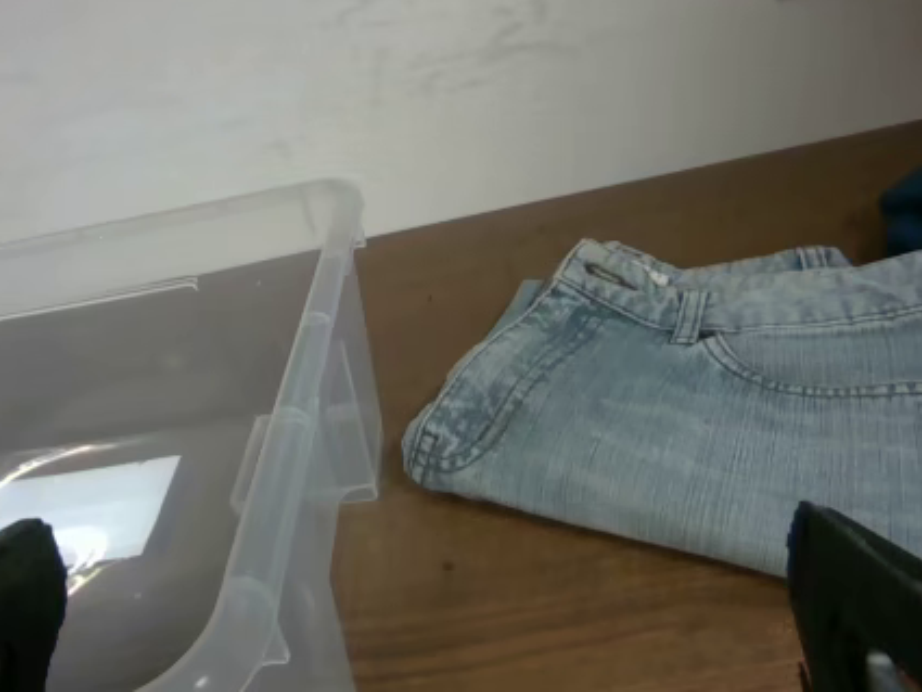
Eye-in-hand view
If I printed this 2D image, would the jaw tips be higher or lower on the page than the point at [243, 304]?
In the 2D image, the jaw tips appear lower than the point at [243, 304].
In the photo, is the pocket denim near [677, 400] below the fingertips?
No.
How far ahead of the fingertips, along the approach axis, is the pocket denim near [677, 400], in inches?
I'd say 7.5 inches.
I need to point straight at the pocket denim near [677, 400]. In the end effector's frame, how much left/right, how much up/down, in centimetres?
Move 12.2 centimetres right and 9.6 centimetres down.
